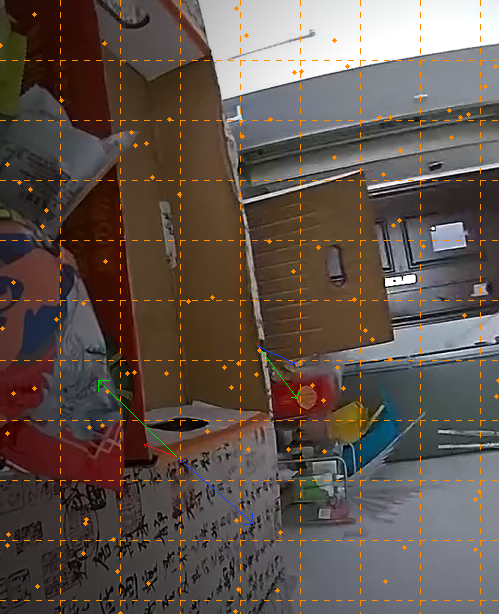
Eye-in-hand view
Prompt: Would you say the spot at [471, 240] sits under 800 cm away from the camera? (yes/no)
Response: yes

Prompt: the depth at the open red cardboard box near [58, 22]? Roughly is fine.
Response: 28 cm

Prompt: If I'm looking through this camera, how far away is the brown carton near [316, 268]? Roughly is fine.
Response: 131 cm

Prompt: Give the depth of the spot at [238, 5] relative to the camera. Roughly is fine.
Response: 289 cm

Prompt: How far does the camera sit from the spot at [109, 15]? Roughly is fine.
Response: 40 cm

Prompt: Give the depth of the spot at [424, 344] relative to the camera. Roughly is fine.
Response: 473 cm

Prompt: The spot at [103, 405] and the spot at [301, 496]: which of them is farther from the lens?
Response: the spot at [301, 496]

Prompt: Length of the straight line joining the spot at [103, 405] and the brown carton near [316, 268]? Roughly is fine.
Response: 119 cm

